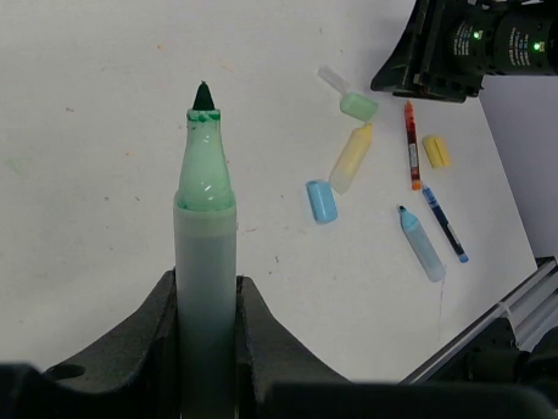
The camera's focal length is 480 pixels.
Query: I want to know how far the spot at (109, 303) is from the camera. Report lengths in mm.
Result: Somewhere near 351mm.
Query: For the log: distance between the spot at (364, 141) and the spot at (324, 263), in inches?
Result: Roughly 6.1in.
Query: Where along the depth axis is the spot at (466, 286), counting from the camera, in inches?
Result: Maybe 25.0in.
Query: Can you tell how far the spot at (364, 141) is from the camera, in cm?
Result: That's 55.8cm.
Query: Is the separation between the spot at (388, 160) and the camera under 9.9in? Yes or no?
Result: no
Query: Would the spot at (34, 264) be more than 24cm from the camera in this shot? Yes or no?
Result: yes
